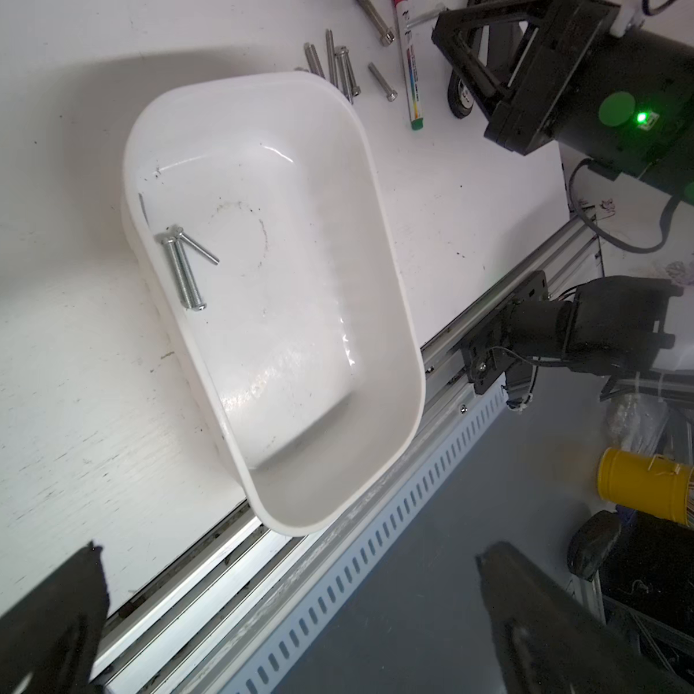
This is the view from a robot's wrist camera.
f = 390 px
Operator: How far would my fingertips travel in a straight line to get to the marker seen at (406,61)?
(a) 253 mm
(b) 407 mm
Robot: b
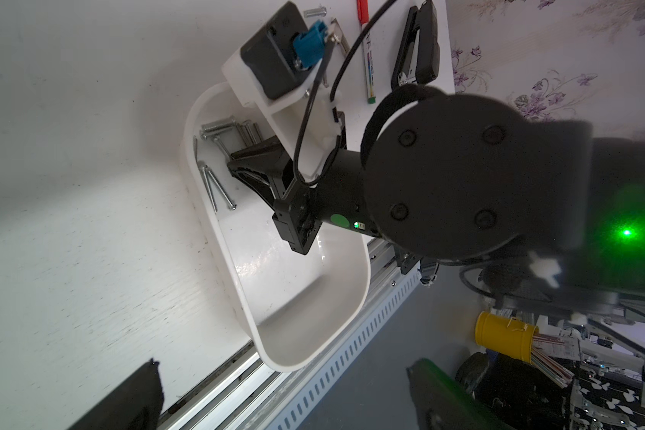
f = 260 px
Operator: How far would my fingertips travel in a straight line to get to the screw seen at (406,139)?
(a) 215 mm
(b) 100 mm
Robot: b
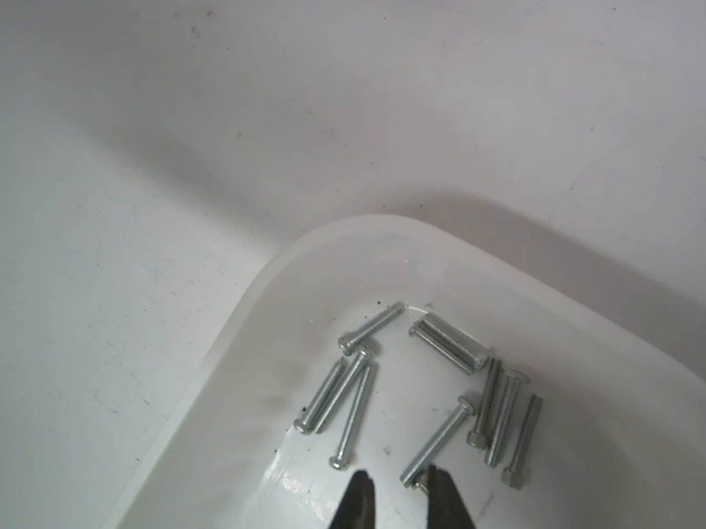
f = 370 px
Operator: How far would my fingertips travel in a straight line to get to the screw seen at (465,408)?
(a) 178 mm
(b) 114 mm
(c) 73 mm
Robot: c
